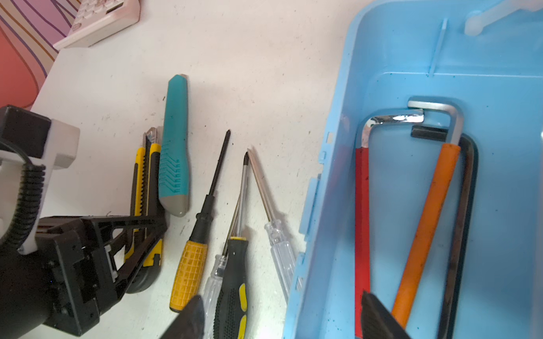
Are the camera and the spot at [189, 34] more than 400 mm apart? Yes or no?
No.
Range to the spot at [311, 226]?
Roughly 153 mm.
From the camera's viewpoint, is the spot at [204, 13] closer in than the spot at [458, 321]? Yes or no?
No.
Kindly provide the distance between the spot at [458, 321] and the spot at [189, 34].
Roughly 380 mm.
hey which is further back, the spot at [95, 273] or the spot at [510, 335]
The spot at [95, 273].
Estimate the distance from the camera to the spot at [329, 322].
Roughly 200 mm.
